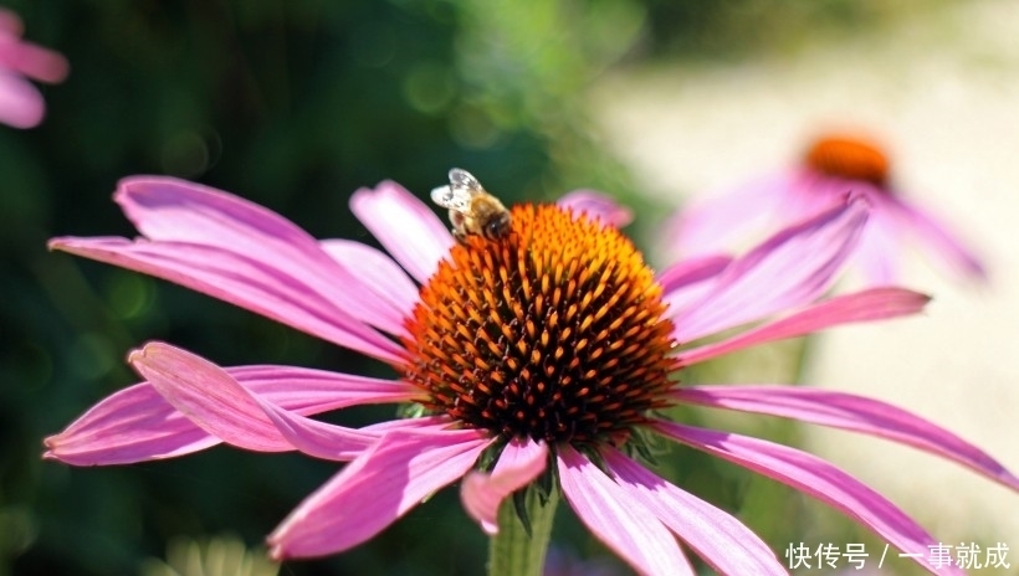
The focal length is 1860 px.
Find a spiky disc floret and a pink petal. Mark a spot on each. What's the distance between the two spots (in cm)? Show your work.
Spiky disc floret: pixel (542, 332), depth ≈ 26.4 cm
Pink petal: pixel (178, 433), depth ≈ 23.7 cm
Gap across the image ≈ 4.8 cm
Depth gap = 26.4 - 23.7 = 2.7 cm
Distance = sqrt(gap across the image^2 + depth gap^2) = sqrt(4.8^2 + 2.7^2) = 5.5 cm
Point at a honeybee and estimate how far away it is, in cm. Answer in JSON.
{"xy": [471, 207], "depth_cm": 27.3}
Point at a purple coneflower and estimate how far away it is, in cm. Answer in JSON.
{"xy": [820, 194], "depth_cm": 48.6}
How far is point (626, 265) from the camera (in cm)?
27.6
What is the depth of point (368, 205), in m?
0.304
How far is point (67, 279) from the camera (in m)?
0.470
